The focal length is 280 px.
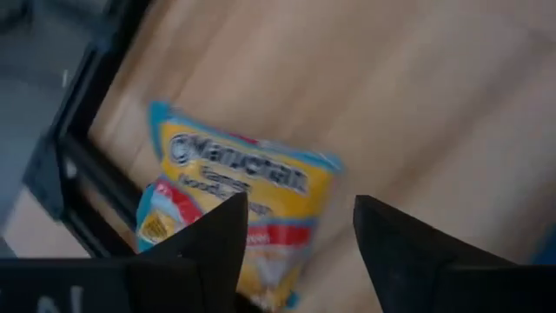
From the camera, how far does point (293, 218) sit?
167mm

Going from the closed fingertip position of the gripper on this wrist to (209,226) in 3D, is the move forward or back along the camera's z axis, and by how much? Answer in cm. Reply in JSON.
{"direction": "back", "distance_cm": 3.5}

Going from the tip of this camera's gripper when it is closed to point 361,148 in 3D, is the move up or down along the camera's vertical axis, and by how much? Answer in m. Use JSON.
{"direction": "up", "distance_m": 0.026}

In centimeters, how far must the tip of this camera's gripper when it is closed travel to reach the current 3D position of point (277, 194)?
5.6

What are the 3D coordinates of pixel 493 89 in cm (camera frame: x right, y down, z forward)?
(12.2, -4.0, 16.0)

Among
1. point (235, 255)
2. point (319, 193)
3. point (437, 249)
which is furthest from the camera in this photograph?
point (319, 193)

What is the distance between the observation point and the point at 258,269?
17.4cm

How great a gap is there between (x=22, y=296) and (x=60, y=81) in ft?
0.847

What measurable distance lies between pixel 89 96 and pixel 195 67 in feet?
0.324

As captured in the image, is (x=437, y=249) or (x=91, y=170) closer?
(x=437, y=249)

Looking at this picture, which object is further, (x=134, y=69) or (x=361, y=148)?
(x=134, y=69)

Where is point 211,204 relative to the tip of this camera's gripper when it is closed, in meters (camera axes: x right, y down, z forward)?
(-0.052, 0.009, 0.062)

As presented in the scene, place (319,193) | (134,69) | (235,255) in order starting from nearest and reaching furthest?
(235,255) < (319,193) < (134,69)

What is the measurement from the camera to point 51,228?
249 mm

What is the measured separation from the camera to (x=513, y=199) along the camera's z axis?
162mm

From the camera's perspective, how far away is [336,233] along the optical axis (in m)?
0.196

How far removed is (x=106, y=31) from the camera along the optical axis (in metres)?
0.211

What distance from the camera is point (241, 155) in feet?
0.550

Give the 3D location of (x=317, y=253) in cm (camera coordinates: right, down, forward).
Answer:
(2.7, 6.7, 20.1)

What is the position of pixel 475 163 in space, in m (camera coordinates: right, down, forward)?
(0.117, 0.002, 0.166)

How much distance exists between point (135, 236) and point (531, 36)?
293mm

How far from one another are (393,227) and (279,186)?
0.307 feet

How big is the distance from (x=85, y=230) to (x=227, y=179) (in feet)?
0.513

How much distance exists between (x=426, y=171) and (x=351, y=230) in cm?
6.2

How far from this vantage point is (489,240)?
16.8 centimetres

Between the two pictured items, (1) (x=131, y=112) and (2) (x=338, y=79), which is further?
(1) (x=131, y=112)

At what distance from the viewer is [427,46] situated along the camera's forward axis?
167 mm
